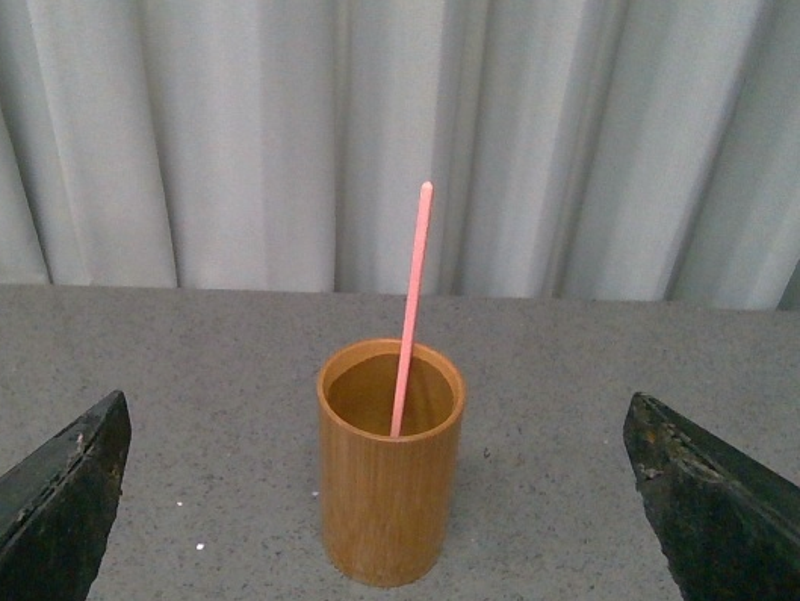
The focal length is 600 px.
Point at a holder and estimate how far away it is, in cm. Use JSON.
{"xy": [387, 494], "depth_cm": 31.7}
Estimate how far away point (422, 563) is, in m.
0.361
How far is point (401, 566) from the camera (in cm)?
35.3
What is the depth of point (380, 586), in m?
0.365
